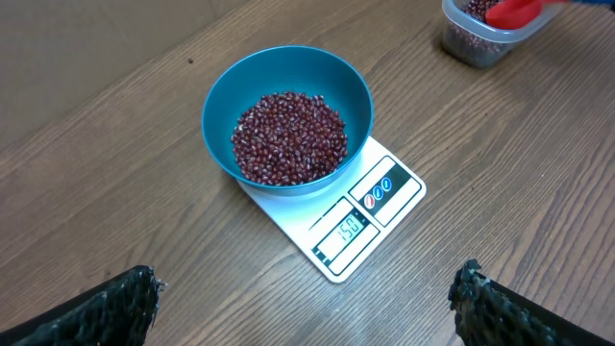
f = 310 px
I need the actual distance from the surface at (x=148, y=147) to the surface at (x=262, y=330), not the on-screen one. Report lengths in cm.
around 28 centimeters
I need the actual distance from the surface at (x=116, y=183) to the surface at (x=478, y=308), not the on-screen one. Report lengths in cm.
around 43 centimeters
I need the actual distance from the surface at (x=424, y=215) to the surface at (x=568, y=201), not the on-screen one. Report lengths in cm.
around 16 centimeters
